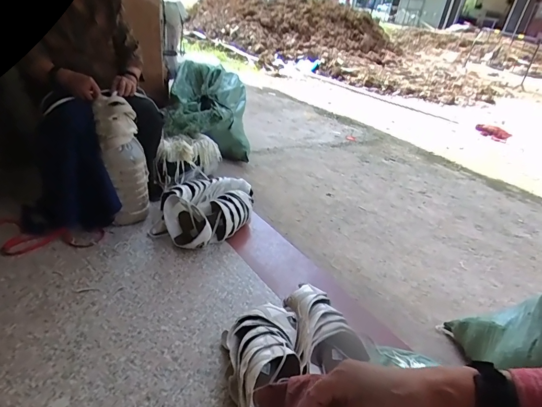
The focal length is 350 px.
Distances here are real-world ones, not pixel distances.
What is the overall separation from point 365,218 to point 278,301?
0.85 m

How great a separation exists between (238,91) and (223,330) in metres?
1.77

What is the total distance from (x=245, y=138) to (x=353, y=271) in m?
1.14

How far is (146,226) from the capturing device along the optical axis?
4.628 ft

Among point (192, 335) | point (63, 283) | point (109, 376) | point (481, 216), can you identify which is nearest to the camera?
point (109, 376)

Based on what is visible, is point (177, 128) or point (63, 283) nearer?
point (63, 283)

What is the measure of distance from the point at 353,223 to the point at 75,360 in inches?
49.91

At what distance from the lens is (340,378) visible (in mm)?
353

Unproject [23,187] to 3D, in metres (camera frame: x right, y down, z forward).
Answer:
(-1.127, -0.071, 1.581)

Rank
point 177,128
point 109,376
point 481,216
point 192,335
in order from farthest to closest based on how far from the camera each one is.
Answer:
1. point 481,216
2. point 177,128
3. point 192,335
4. point 109,376

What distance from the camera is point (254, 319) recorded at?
0.91 meters

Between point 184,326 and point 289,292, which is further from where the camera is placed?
point 289,292

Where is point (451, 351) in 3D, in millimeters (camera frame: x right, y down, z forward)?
(557, 456, 1072)

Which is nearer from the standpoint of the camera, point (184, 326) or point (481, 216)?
point (184, 326)

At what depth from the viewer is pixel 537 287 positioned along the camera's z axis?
1609 mm

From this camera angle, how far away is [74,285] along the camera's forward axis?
3.621 ft

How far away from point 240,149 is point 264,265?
100.0 cm

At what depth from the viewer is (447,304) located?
131.5 cm

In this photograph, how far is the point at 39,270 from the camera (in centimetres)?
114.9

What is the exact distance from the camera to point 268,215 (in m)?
1.60

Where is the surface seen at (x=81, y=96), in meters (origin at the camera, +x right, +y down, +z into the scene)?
(-0.701, -0.395, 1.288)

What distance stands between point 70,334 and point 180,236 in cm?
47.9

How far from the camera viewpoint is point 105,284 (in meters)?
1.12
